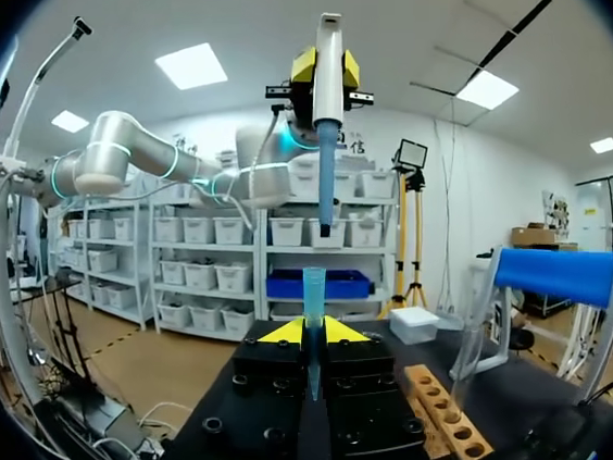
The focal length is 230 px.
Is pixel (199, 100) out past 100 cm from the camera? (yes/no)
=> yes
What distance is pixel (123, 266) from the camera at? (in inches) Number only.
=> 95.0
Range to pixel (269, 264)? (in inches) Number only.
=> 86.0
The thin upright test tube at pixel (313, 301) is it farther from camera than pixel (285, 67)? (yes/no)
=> no
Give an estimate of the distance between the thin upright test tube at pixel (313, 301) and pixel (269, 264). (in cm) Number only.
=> 213.0
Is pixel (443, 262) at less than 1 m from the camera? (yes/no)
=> no
